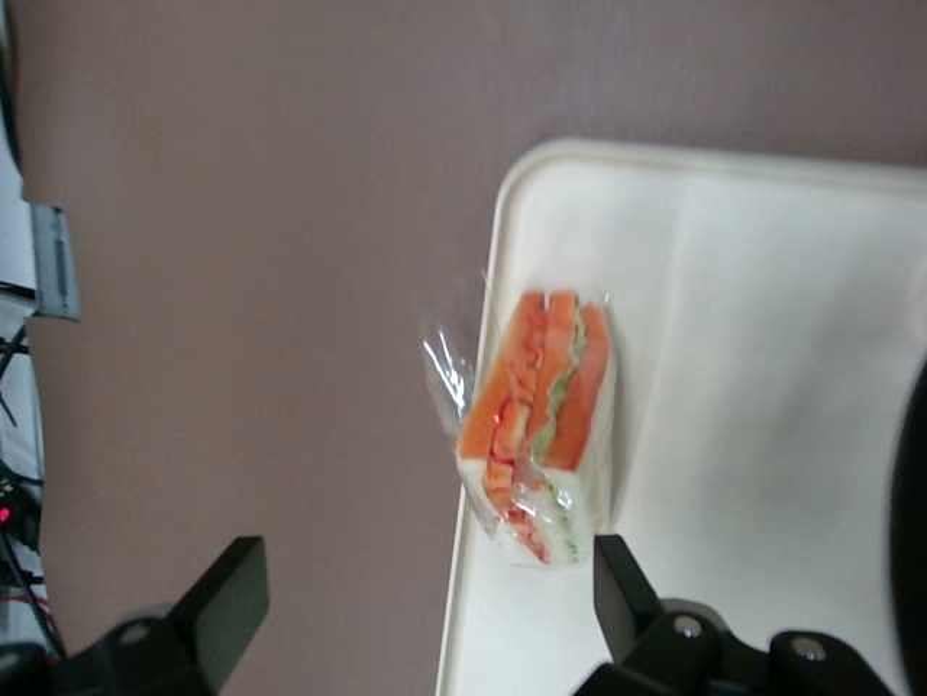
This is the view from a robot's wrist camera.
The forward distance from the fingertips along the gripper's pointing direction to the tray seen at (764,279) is 0.104m.
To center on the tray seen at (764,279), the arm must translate right.
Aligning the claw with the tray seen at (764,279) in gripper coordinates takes 0.141m to the right and 0.072m up.
